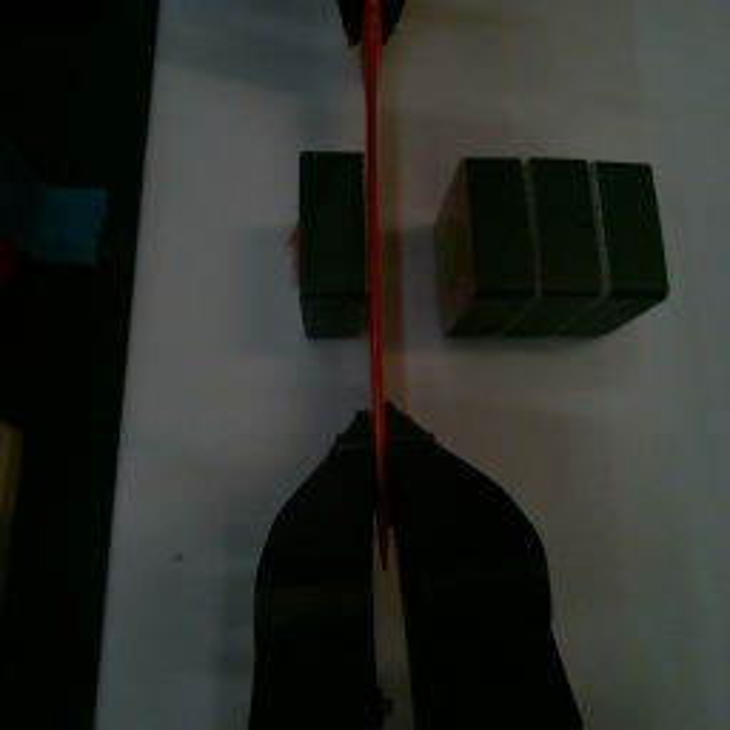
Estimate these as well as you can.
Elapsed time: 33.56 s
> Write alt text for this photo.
A gripper holds a thin red blade between dark green toy blocks on a white surface.
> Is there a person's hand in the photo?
No, there is no hand in view.
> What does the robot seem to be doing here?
Slicing a toy sushi roll
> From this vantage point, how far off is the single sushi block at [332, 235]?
12.1 cm
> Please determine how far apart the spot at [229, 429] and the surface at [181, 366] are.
2.3 cm
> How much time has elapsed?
33.56 s
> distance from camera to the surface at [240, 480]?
14.3 cm
